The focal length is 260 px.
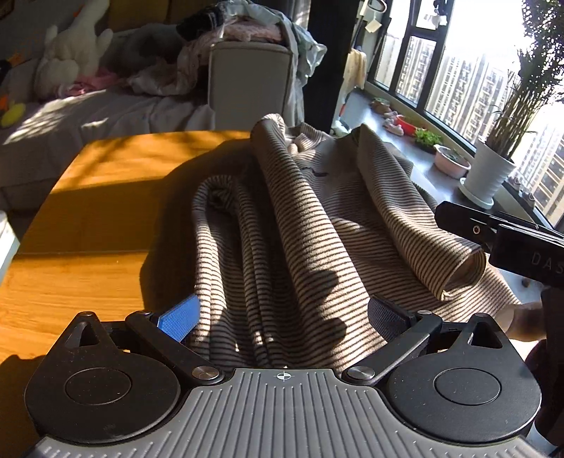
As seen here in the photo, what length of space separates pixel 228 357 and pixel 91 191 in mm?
275

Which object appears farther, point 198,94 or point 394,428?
point 198,94

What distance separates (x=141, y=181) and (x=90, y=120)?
2.163 ft

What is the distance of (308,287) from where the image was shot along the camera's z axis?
17.0 cm

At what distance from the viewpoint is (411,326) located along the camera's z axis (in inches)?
3.57

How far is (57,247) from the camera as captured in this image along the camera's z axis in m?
0.202

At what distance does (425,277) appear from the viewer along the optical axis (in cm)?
20.5

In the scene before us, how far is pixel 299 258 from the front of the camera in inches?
7.16

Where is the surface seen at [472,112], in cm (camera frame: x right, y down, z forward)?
(175.7, -112.1, 178.0)

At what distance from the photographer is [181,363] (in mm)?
64

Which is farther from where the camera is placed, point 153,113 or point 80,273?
point 153,113

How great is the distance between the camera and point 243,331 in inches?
6.74

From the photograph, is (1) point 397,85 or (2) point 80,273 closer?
(2) point 80,273

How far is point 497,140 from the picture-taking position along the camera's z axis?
4.003 feet

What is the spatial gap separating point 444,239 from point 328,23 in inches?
48.81

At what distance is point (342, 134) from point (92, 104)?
4.856 ft

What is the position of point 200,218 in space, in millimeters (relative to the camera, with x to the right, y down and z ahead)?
(-73, -12, 224)

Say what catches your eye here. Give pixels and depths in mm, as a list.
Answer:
- sunlit wooden table (88,197): 262 mm
